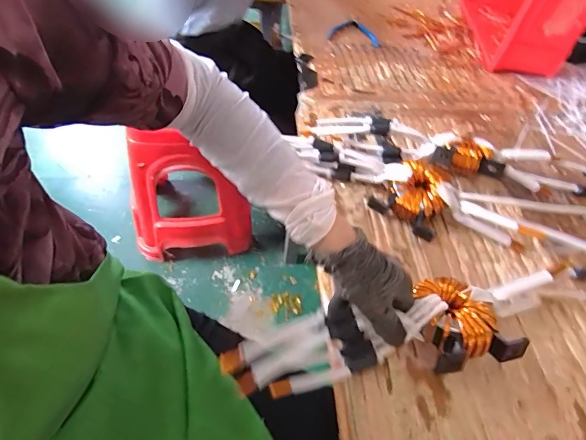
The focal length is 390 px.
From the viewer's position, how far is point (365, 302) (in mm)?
365

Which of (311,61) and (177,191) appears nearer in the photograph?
(311,61)

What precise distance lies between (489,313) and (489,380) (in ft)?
0.23

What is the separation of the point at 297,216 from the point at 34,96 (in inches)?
8.77

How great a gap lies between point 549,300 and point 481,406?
174 mm

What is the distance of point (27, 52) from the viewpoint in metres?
0.18

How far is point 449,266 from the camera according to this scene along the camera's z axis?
501 mm

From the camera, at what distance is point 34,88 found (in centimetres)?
19.5

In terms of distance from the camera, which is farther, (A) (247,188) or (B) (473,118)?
(B) (473,118)

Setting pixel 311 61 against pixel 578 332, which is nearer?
pixel 578 332

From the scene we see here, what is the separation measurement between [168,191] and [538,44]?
1.22m

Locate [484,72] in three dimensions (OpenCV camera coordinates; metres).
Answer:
(0.417, -0.321, 0.817)

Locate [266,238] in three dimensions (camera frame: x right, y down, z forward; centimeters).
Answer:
(-9.2, 6.3, 138.3)

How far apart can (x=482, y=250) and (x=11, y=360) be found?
1.681 feet

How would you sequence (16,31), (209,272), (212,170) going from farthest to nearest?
(209,272), (212,170), (16,31)

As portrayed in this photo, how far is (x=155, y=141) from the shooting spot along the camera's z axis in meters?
0.97

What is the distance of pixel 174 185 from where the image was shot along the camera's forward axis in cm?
149.0

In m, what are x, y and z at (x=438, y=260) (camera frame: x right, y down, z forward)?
(0.193, 0.053, 0.509)

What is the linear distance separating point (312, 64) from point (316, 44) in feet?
0.38

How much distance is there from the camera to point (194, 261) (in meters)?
1.29

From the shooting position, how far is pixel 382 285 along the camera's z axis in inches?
14.44

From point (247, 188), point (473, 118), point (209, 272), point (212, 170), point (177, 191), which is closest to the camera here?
point (247, 188)

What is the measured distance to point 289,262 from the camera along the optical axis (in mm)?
1330
